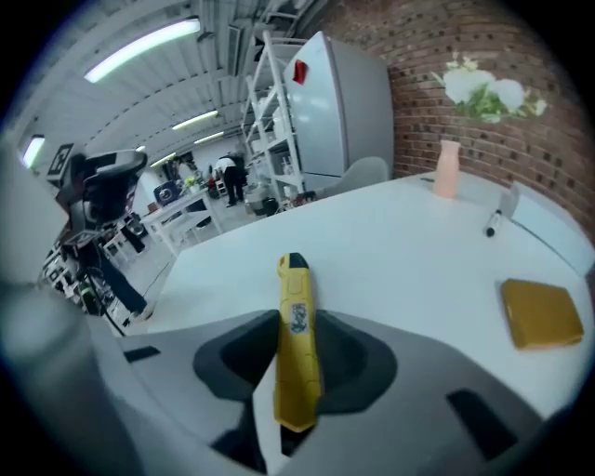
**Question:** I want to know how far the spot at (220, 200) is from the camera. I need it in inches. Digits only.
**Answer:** 148.2

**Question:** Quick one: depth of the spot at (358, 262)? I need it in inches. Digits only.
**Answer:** 6.2

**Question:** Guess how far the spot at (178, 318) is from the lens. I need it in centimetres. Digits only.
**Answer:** 12.8

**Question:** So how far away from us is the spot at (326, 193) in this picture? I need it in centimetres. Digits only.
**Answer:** 82.1

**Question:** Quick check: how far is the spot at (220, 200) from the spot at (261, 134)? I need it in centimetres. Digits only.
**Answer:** 277.9

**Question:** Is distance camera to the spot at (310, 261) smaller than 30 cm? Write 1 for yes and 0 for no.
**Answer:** 1

